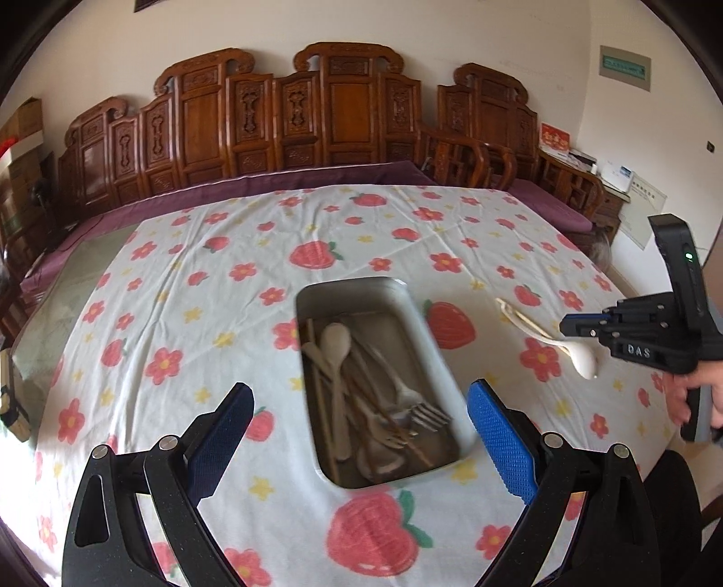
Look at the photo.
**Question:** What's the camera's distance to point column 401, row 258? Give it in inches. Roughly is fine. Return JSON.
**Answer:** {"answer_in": 17}

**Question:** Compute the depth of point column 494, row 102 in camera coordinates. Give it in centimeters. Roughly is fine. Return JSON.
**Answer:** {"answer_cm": 109}

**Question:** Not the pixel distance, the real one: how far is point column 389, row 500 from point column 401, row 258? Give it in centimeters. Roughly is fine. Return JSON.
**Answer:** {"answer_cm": 34}

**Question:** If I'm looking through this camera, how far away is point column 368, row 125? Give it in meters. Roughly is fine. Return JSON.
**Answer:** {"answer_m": 1.10}

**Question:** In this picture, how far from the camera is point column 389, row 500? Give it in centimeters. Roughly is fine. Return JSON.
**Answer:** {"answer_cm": 19}

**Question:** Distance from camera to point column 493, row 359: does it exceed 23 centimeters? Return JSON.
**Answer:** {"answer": true}

